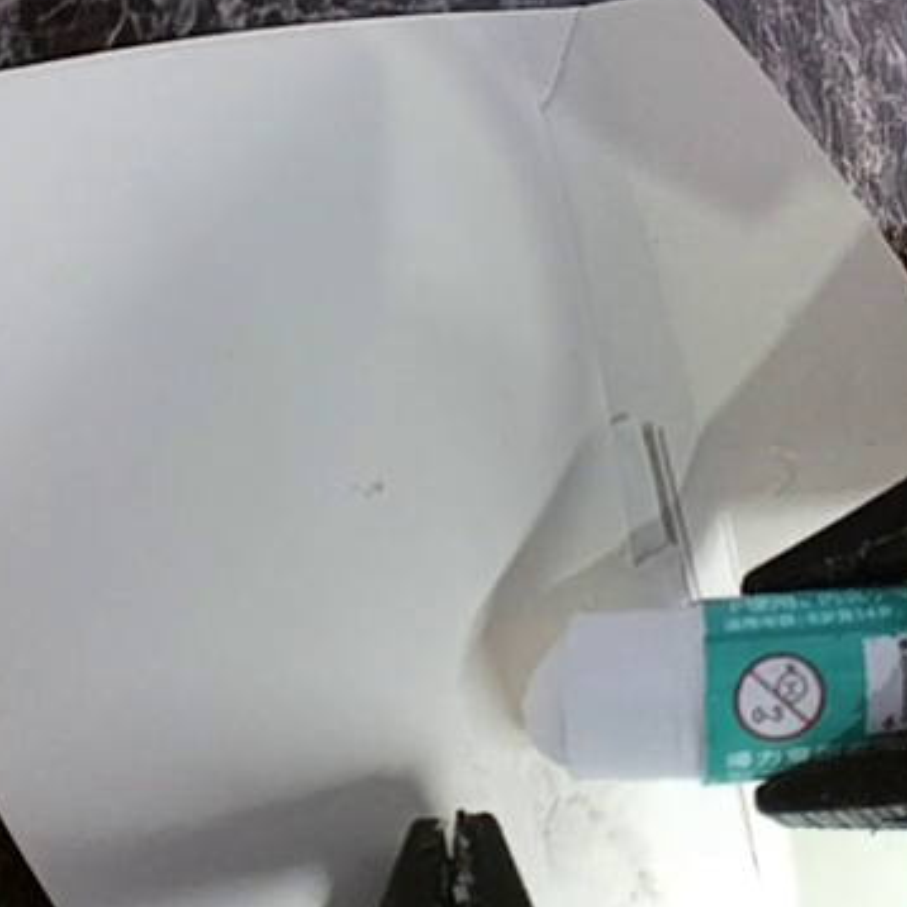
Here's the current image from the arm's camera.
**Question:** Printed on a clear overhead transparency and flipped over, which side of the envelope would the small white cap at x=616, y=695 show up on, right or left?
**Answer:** Left

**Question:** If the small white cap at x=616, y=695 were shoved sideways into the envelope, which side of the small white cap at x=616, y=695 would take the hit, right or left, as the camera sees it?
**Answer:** Left

